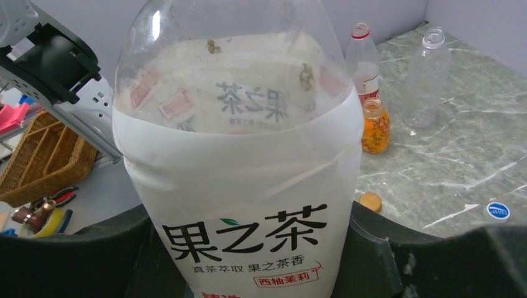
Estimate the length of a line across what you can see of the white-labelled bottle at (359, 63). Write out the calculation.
Physical span ≈ 5.9 cm
Edge pixels: (347, 67), (378, 57)
Span in the image = sqrt((378 - 347)^2 + (67 - 57)^2) = 33 px
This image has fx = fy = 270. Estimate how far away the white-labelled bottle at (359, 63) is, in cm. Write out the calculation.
Distance from the camera = focal length * physical span / span in the image = 270 * 5.9 / 33 = 48.3 cm
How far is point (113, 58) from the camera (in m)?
0.638
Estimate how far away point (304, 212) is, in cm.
7.1
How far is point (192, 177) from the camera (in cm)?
6.4
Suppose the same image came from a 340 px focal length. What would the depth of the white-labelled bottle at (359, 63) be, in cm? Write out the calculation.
Distance from the camera = focal length * physical span / span in the image = 340 * 5.9 / 33 = 60.8 cm
